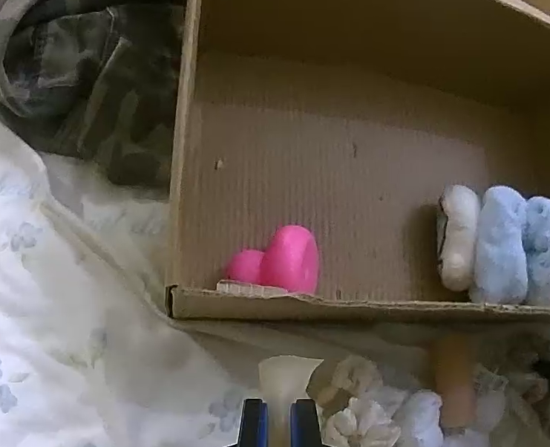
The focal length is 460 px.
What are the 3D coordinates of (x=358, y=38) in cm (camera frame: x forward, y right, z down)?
(27.6, 5.3, -12.1)

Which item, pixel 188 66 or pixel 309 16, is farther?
pixel 309 16

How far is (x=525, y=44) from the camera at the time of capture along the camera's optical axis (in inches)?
10.18

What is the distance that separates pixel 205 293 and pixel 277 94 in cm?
18.2

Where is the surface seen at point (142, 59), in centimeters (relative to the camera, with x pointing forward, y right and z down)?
(25.9, -8.0, -10.2)

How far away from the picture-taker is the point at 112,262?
0.746 ft

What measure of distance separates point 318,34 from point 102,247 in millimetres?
183

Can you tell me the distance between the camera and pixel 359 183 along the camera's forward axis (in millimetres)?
283

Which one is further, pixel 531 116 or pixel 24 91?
pixel 531 116

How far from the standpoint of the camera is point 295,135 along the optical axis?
285 millimetres

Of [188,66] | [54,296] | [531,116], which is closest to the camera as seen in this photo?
[188,66]

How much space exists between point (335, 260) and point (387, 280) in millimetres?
34

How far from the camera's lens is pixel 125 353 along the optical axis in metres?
0.21

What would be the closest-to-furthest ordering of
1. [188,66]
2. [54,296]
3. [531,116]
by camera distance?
[188,66] → [54,296] → [531,116]

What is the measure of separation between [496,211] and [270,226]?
132 mm

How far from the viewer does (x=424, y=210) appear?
28.8 centimetres

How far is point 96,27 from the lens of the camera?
25.0 centimetres

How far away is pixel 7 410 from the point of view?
0.18 m

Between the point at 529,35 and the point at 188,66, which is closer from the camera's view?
the point at 188,66

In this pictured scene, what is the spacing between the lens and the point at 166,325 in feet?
0.71

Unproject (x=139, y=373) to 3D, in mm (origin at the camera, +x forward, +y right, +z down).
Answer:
(203, -65, 70)

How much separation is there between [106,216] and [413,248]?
0.18 m

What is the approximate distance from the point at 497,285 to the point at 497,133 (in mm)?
149
